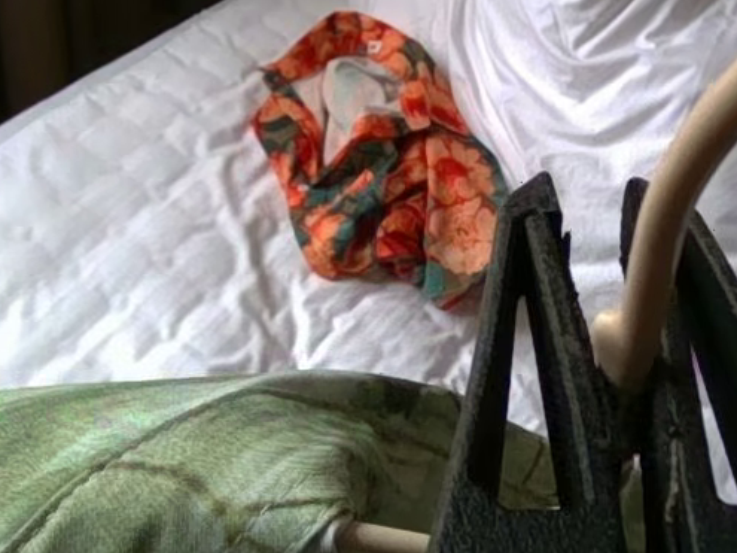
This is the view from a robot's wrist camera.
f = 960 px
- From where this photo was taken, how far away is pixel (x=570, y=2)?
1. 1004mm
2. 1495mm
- 1.
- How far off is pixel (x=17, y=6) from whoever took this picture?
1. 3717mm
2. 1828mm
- 2.
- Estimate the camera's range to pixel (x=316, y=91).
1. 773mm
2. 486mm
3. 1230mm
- 3.
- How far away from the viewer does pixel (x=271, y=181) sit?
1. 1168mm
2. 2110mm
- 1.
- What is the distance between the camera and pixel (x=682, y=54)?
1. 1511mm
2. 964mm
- 2.
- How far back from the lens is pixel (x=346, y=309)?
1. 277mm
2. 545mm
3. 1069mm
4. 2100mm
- 3.
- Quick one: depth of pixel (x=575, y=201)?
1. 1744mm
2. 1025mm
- 2.
